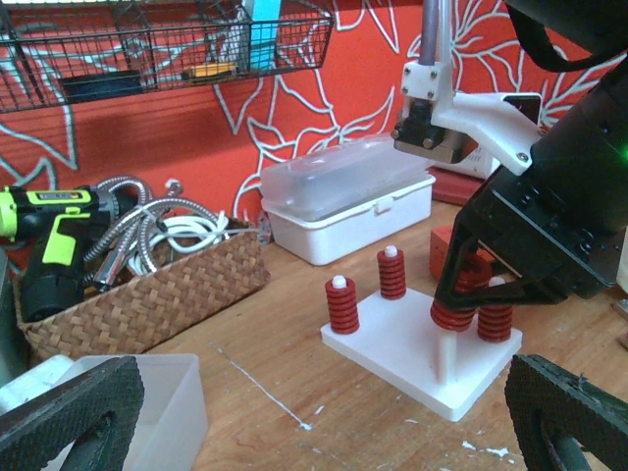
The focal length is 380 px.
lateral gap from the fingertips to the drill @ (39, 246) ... 30.5 cm left
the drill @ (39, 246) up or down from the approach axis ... down
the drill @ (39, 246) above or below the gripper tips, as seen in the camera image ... above
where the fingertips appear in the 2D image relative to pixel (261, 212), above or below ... below
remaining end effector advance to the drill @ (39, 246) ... 28.8 cm
